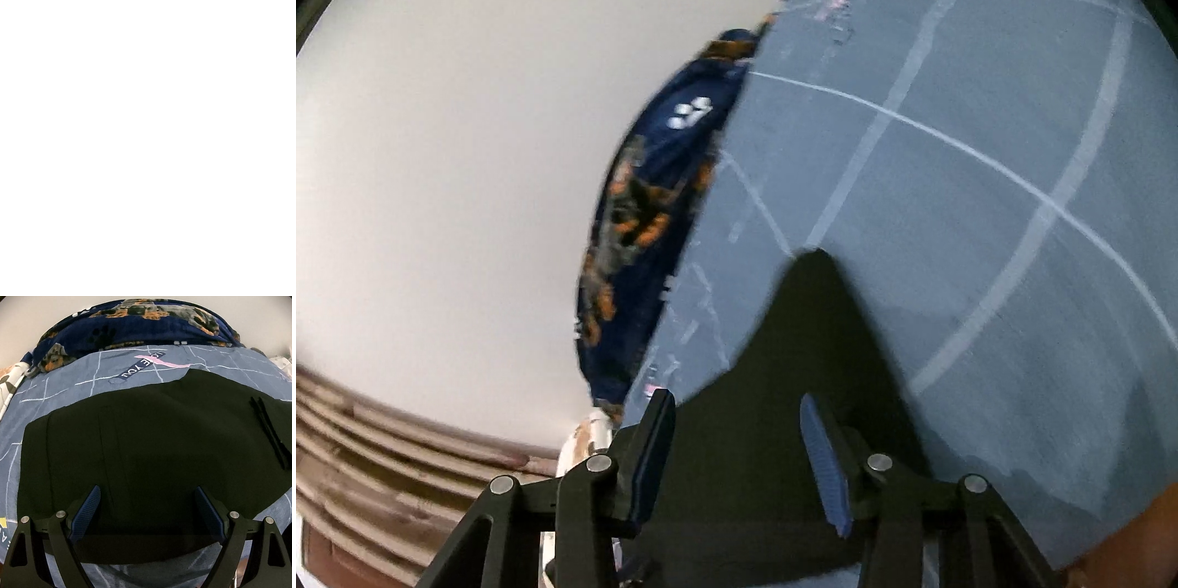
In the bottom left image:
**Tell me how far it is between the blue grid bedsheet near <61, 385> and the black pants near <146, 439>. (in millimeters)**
243 millimeters

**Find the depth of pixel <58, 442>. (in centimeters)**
12.8 centimeters

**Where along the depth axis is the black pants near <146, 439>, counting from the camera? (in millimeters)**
134 millimeters

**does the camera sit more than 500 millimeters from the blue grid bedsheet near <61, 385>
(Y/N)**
N

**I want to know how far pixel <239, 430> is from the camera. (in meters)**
0.149 meters

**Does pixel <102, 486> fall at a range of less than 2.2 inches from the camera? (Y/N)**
N

